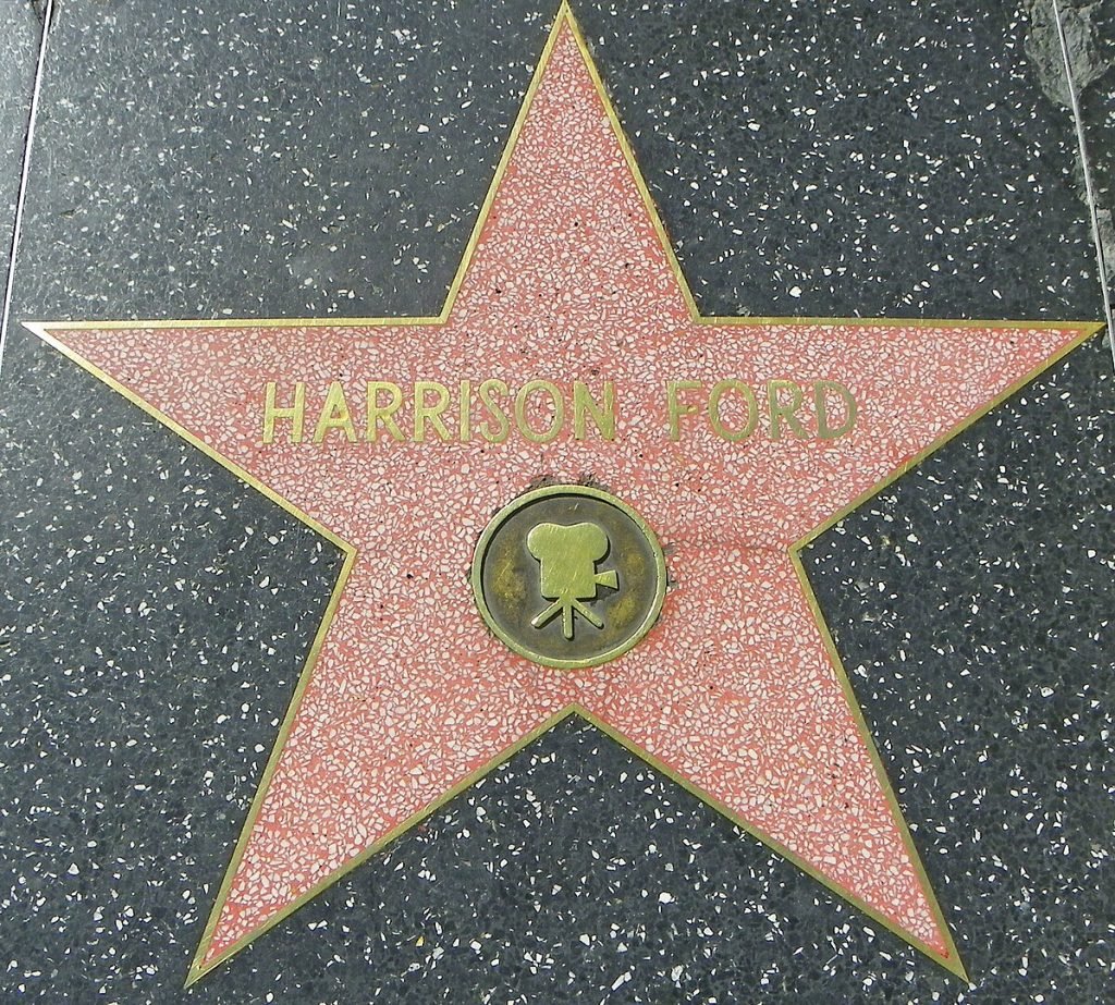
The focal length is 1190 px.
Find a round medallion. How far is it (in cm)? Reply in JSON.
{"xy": [567, 577], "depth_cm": 92.8}
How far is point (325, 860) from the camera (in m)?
0.895
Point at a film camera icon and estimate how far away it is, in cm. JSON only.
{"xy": [570, 572], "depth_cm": 92.9}
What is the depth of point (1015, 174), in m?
1.006
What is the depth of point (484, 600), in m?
0.934
